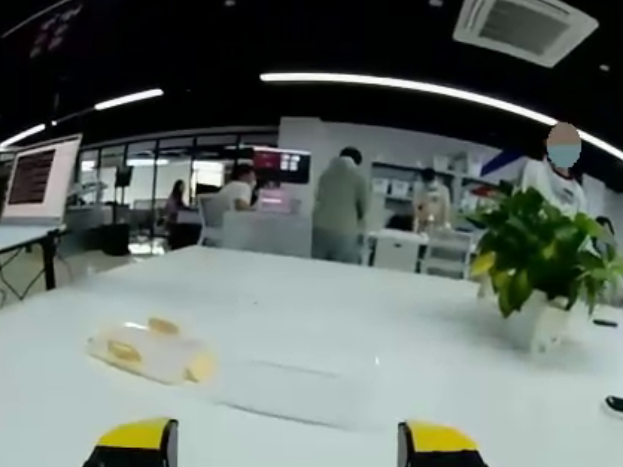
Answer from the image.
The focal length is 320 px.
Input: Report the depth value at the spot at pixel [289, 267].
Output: Measured from the camera, the spot at pixel [289, 267] is 106 cm away.
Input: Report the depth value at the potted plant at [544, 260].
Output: Measured from the camera, the potted plant at [544, 260] is 46 cm away.
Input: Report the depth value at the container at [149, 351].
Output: Measured from the camera, the container at [149, 351] is 39 cm away.
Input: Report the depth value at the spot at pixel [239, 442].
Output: Measured from the camera, the spot at pixel [239, 442] is 24 cm away.
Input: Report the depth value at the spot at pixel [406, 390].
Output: Measured from the camera, the spot at pixel [406, 390] is 37 cm away.
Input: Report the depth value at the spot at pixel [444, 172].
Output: Measured from the camera, the spot at pixel [444, 172] is 551 cm away.
